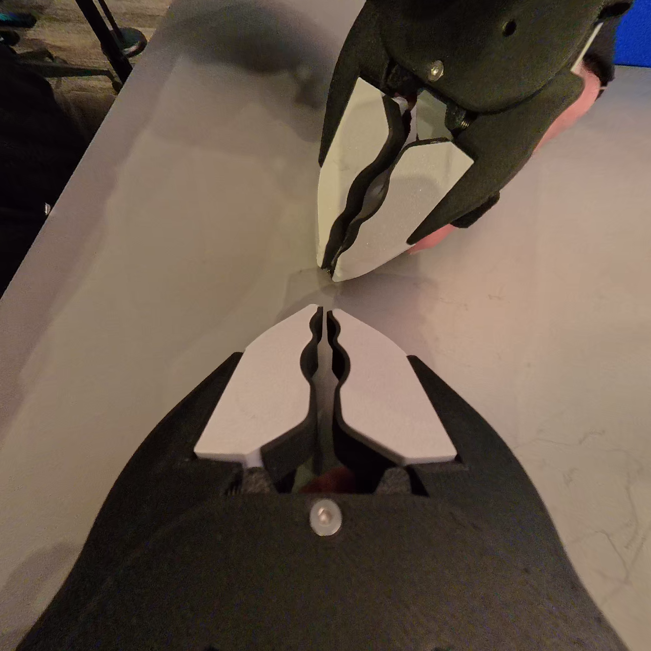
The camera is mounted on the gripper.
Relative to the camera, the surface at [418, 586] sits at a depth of 4.2cm.
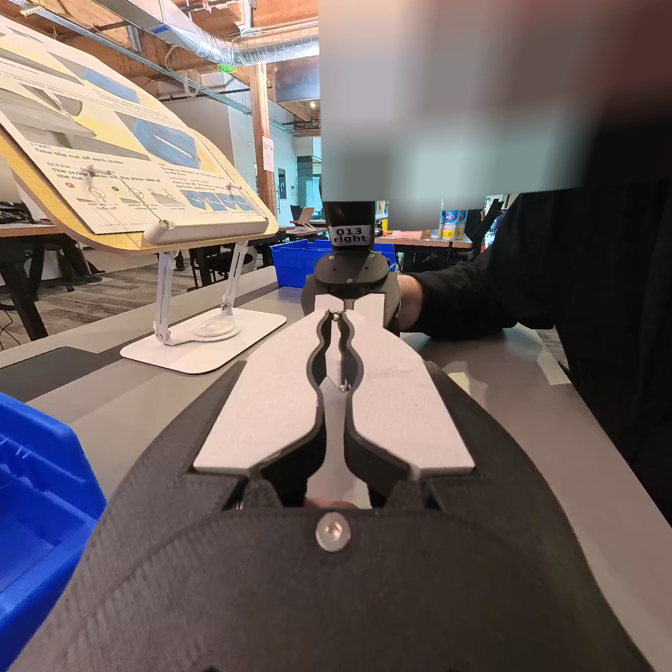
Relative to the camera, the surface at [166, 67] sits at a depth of 426.6cm.
